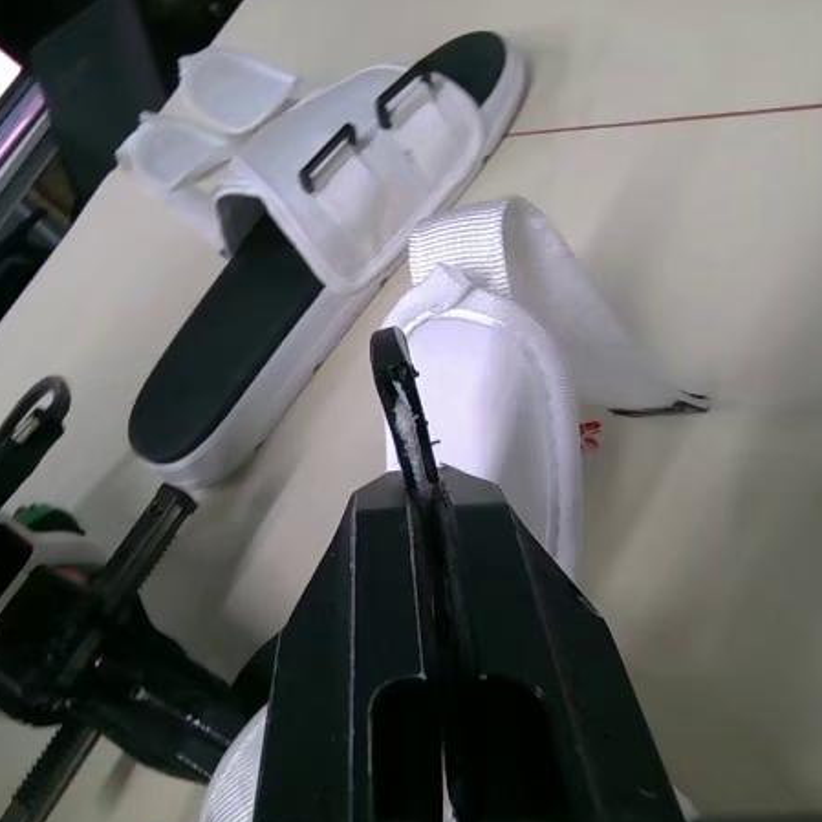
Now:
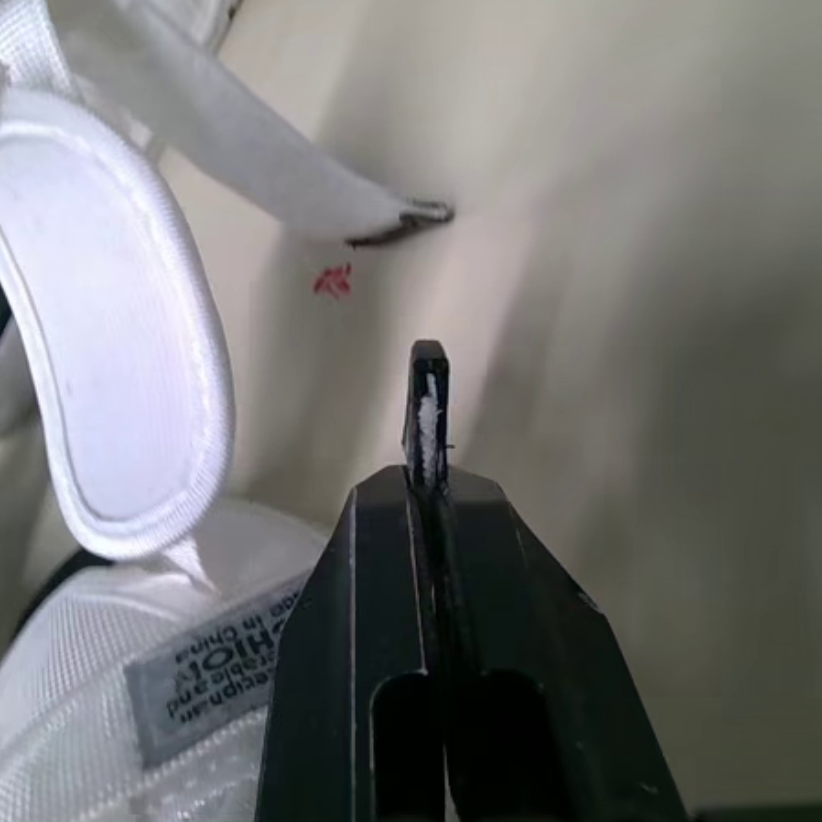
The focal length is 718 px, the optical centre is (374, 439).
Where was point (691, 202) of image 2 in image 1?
out of view
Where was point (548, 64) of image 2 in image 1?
[808, 298]
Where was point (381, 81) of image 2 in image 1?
[638, 266]
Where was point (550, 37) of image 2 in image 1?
[811, 274]
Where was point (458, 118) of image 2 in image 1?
[714, 320]
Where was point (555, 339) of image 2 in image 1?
[798, 540]
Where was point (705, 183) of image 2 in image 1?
out of view
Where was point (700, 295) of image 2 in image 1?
out of view
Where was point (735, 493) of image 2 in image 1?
out of view
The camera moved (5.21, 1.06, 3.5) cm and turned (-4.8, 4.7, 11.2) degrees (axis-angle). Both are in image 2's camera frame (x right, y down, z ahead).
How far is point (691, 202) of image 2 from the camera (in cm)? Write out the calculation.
Match in image 1: out of view, so can't triangulate
Depth by eye ≈ 13.2 cm
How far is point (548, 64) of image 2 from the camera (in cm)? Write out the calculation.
Match in image 1: (808, 298)
Lens distortion: small
Without the rotation = (808, 298) rotated by (4.8, -4.7, -11.2) degrees = (701, 167)
Parallax in x = 701 - 548 = 153 px
Pixels from centre = 701 - 374 = 327 px
Depth = (focal length × move right - pixels from centre × move ahead) / parallax = (718 × 5.21 - 327 × 3.5) / 153 = (3740.78 - 1144.5) / 153 = 2596.28 / 153 = 17.0 cm
